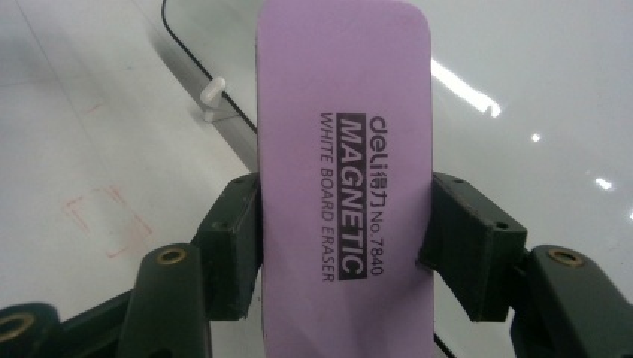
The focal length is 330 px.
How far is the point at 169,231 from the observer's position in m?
0.184

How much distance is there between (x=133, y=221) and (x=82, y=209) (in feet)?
0.090

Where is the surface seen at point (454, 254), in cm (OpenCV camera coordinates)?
(3.4, 1.9, 8.0)

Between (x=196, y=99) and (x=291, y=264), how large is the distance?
8.53 inches

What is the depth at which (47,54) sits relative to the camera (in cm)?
25.0

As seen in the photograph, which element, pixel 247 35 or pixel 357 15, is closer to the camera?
pixel 357 15

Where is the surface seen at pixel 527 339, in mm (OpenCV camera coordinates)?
(42, 32, 64)

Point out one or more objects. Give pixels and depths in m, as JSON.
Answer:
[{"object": "purple magnetic whiteboard eraser", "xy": [344, 149], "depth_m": 0.086}]

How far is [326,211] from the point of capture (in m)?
0.086

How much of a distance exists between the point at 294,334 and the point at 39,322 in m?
0.056

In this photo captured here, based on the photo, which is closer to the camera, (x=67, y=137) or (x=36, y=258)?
(x=36, y=258)

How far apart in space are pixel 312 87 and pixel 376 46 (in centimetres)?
2.0

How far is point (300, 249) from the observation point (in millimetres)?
86

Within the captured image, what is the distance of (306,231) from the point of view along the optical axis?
86mm

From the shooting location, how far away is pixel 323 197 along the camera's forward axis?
0.086 m

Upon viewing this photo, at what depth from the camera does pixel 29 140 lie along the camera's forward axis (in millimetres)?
197

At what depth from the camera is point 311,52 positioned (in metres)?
0.084

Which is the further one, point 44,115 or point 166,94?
point 166,94
